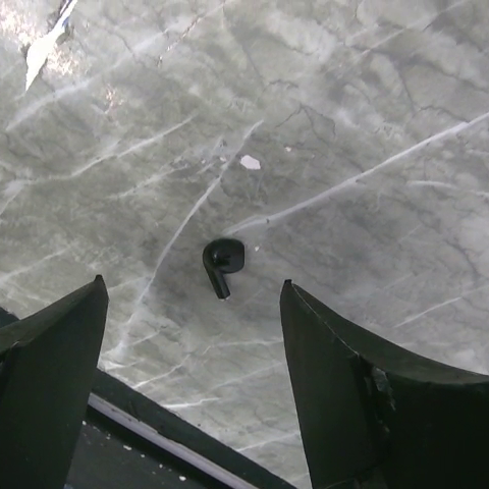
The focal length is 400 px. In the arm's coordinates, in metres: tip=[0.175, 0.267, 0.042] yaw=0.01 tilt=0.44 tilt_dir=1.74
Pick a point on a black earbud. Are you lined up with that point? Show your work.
Black earbud: pixel (224, 254)
Spot straight below the gripper: (199, 257)
Offset right in the image ≈ 0.011 m
Offset up in the image ≈ 0.004 m
Image right, in the arm's axes = (cos(yaw), sin(yaw)) = (cos(0.01), sin(0.01)) = (1.000, 0.010)
Image up, in the arm's axes = (-sin(yaw), cos(yaw)) = (-0.010, 1.000)
Move = offset right × image right + offset up × image up = 0.011 × (1.000, 0.010) + 0.004 × (-0.010, 1.000) = (0.011, 0.004) m
New position = tip + move = (0.175, 0.267) + (0.011, 0.004) = (0.186, 0.271) m
Distance to move = √(0.011² + 0.004²) = 0.012 m
Lined up (within 0.02 m)? 0.012 < 0.02, so yes
